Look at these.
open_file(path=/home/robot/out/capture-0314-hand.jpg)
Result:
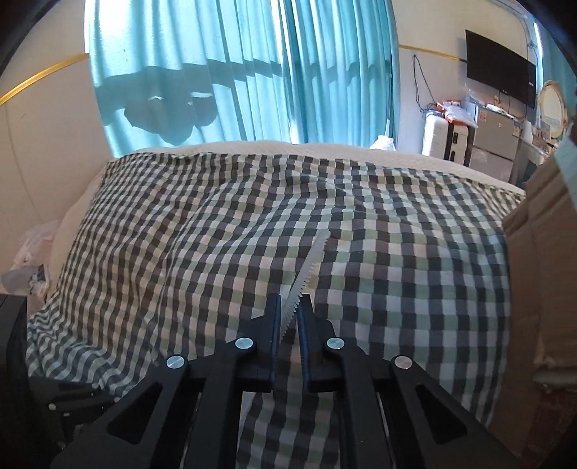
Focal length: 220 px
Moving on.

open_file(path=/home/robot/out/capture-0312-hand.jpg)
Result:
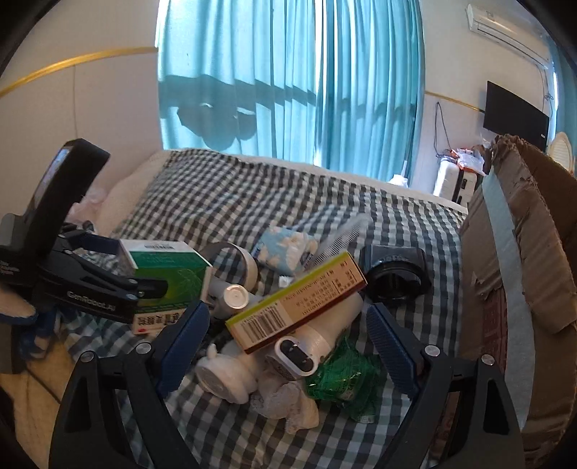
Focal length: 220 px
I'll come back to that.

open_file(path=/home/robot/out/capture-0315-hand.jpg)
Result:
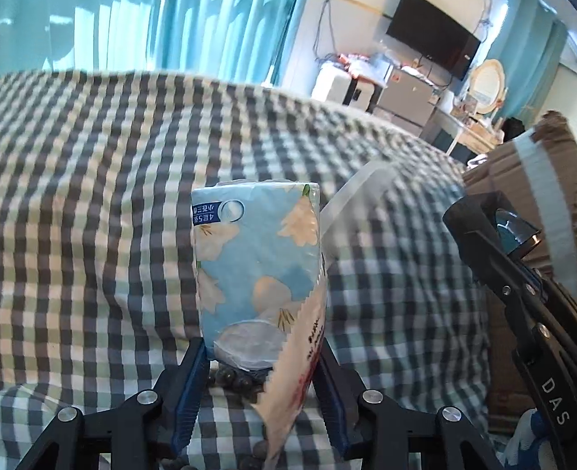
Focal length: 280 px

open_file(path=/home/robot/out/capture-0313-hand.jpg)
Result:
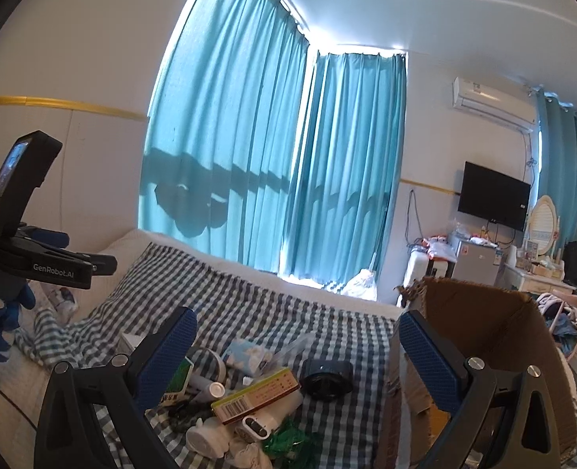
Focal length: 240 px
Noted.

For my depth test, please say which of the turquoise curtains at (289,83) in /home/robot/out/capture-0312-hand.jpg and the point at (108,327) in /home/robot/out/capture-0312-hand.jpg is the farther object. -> The turquoise curtains at (289,83) in /home/robot/out/capture-0312-hand.jpg is more distant.
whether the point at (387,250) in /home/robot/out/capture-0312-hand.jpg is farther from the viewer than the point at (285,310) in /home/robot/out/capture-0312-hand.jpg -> Yes
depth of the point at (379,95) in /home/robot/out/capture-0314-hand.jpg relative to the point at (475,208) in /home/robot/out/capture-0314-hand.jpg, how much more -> Something like 124.6 cm.
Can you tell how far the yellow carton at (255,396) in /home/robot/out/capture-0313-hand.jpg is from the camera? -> It's about 23.5 cm away.
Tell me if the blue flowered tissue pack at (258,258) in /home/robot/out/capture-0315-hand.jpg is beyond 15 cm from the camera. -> No
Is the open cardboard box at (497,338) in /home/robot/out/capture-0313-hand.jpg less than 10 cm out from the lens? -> No
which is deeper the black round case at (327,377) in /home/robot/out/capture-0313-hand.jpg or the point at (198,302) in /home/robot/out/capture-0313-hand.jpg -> I think the point at (198,302) in /home/robot/out/capture-0313-hand.jpg.
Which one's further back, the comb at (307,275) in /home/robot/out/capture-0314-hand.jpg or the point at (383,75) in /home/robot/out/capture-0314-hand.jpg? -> My answer is the point at (383,75) in /home/robot/out/capture-0314-hand.jpg.
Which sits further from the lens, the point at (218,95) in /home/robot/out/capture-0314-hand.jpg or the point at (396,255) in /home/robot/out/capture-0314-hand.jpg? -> The point at (218,95) in /home/robot/out/capture-0314-hand.jpg is deeper.
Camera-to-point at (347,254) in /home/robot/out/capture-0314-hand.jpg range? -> Somewhere near 14.8 cm.
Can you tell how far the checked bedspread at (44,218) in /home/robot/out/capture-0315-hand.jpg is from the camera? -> Estimated at 12.9 cm.
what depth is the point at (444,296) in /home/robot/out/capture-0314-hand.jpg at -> It's about 11.0 cm away.
